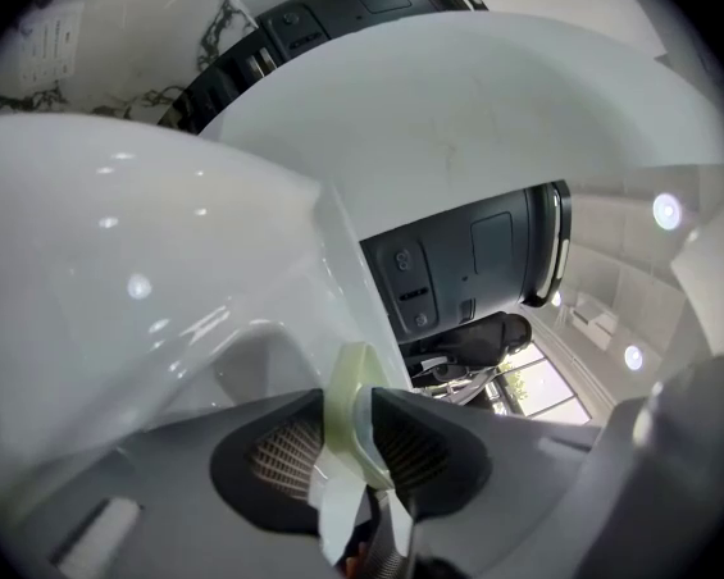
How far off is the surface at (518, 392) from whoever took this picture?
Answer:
4.25 metres
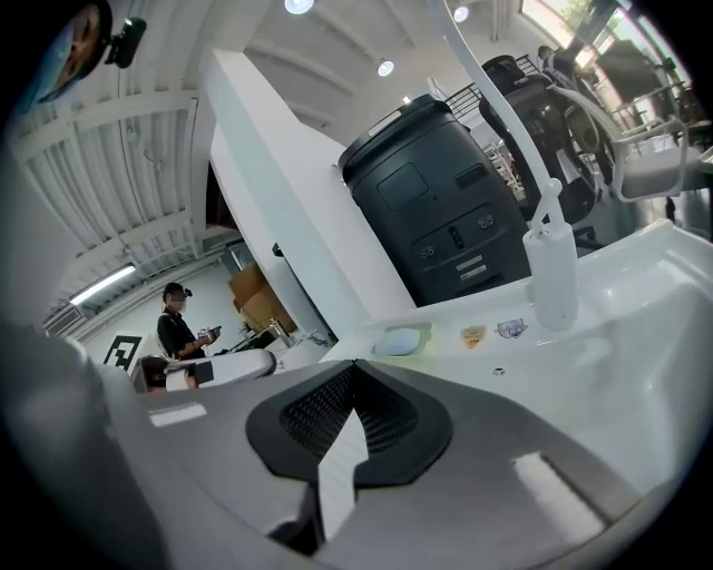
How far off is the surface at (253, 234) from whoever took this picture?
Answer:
1.22 metres
